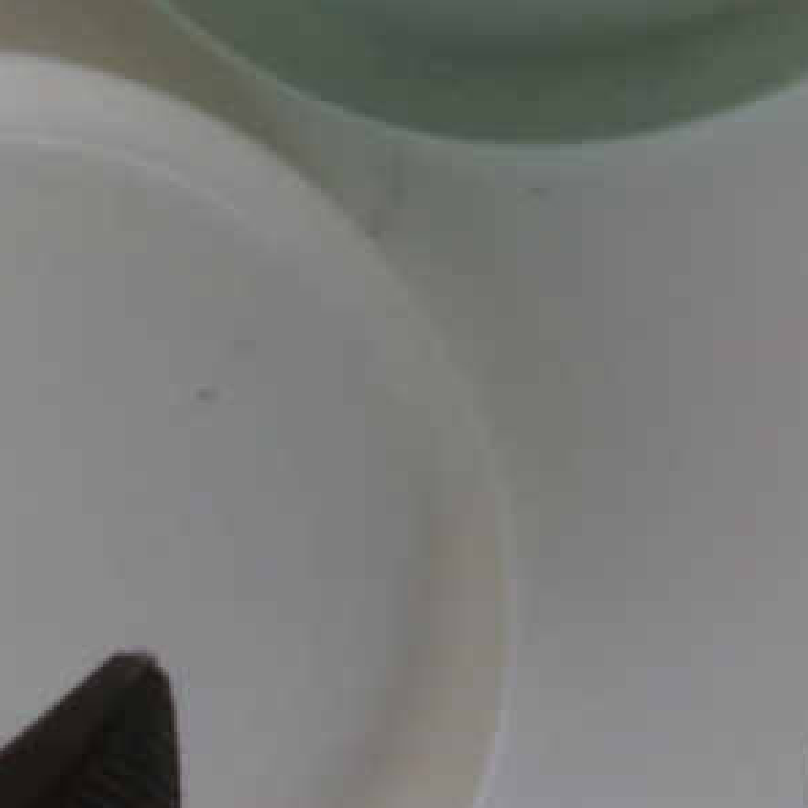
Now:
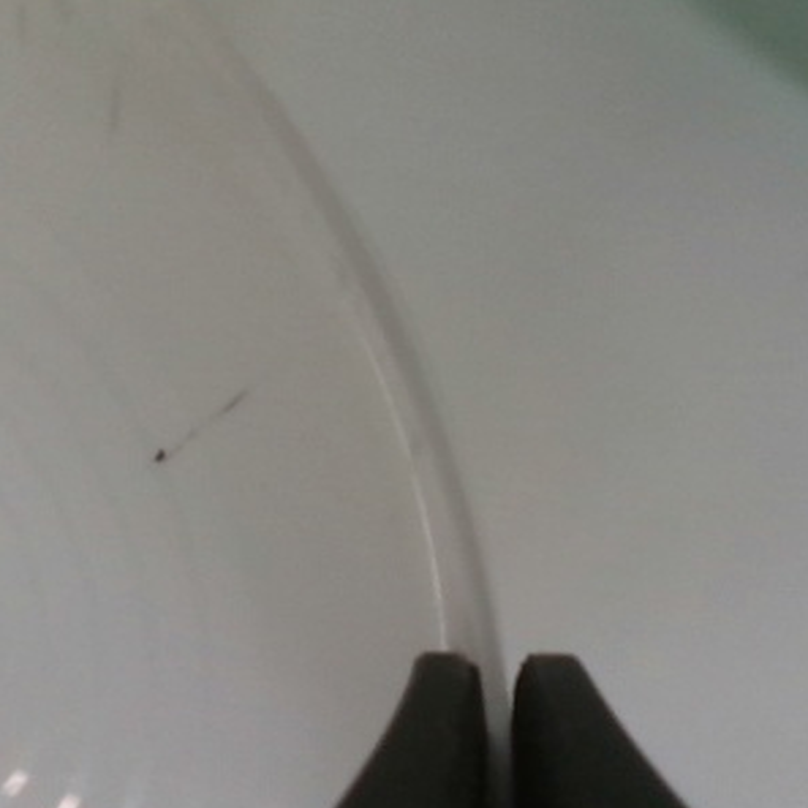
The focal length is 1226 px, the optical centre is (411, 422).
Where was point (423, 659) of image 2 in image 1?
on the gripper
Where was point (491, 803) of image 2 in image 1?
on the gripper
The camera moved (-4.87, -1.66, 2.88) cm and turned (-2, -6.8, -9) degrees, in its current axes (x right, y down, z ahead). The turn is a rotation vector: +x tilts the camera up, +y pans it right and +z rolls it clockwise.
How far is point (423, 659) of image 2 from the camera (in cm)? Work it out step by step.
Match in image 1: it moves with the camera, so can't triangulate
Estimated depth ~ 11.5 cm
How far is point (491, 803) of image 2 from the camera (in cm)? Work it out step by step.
Match in image 1: it moves with the camera, so can't triangulate
Estimated depth ~ 11.6 cm
